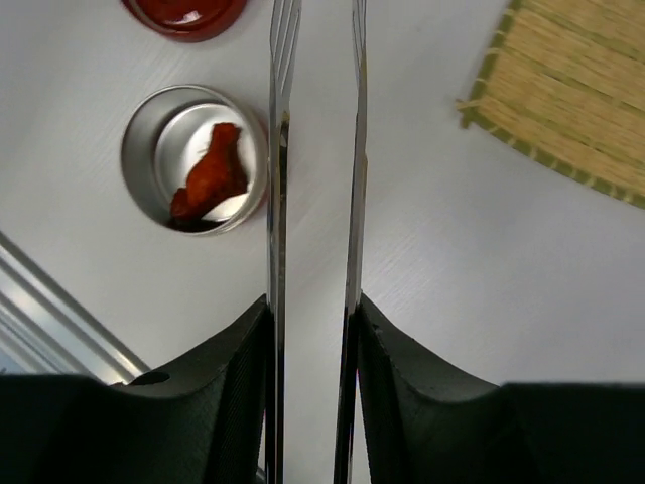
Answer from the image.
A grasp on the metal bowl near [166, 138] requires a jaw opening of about 11.2 cm.
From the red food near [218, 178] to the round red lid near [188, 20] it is 13.6 cm.
